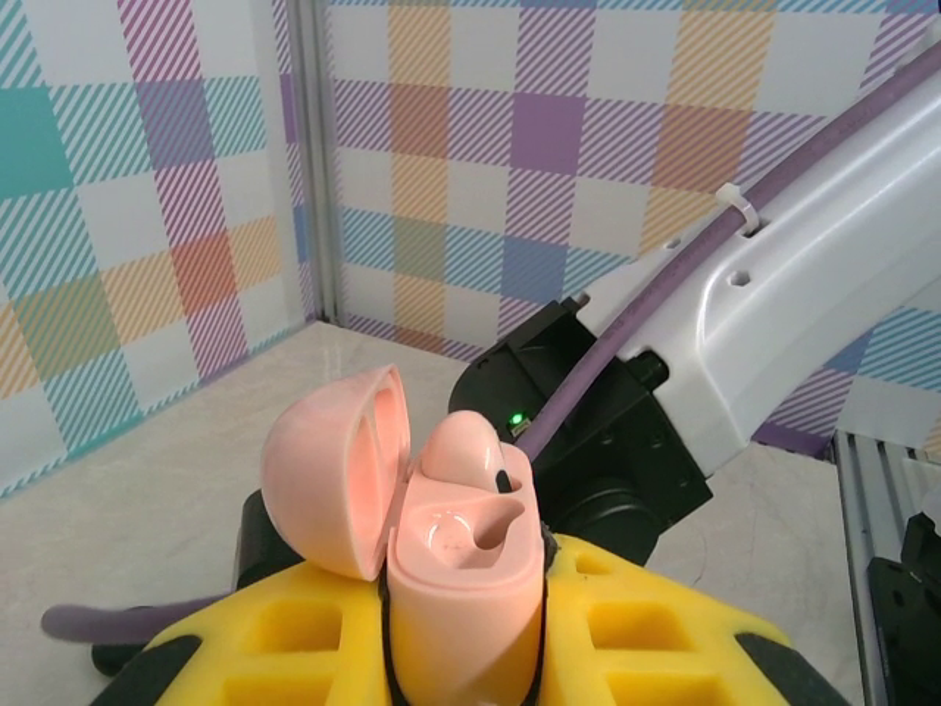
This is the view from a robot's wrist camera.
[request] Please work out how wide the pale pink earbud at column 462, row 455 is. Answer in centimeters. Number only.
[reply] 1.2
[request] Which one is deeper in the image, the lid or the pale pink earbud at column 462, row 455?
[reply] pale pink earbud
